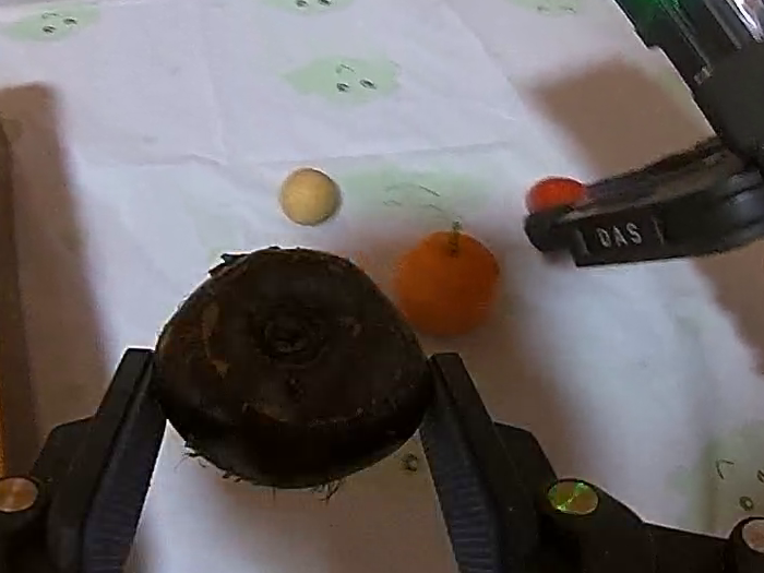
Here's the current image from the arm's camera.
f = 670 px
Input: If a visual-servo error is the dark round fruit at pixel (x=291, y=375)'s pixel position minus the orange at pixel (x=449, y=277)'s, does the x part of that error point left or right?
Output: Left
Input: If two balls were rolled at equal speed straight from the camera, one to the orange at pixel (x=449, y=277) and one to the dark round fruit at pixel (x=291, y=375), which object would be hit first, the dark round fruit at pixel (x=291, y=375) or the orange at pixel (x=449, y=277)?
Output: The dark round fruit
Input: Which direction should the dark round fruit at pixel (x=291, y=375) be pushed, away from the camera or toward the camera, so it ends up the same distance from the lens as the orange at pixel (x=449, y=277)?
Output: Away from the camera
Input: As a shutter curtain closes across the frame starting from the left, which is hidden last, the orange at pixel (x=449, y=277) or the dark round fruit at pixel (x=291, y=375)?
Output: The orange
